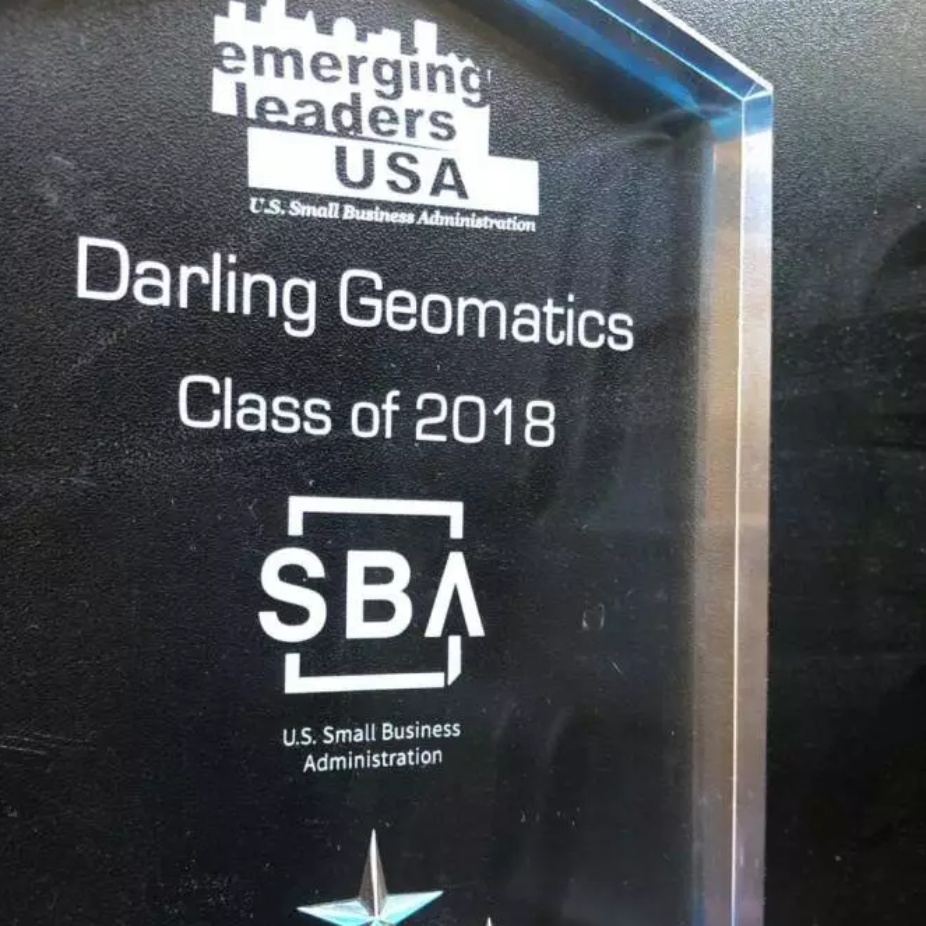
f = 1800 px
Please determine how far apart the emerging leaders usa logo located at 366,116 and the point at 701,137 are. Answer in metres. Format: JSON
Answer: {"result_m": 0.055}
Give me the depth of the sba logo located at 366,597. Answer in metres. Format: JSON
Answer: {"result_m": 0.256}
What's the range from the camera to the large silver star located at 372,916 in metres? Format: JSON
Answer: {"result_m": 0.256}
Distance, the sba logo located at 366,597 to the large silver star located at 372,916 in metres? Format: JSON
Answer: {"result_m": 0.046}
From the camera, how far is the emerging leaders usa logo located at 366,116 in metres? Format: JSON
Answer: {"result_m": 0.255}
Please report the distance between the lens and the point at 627,474. Answer in metres. Format: JSON
Answer: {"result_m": 0.271}
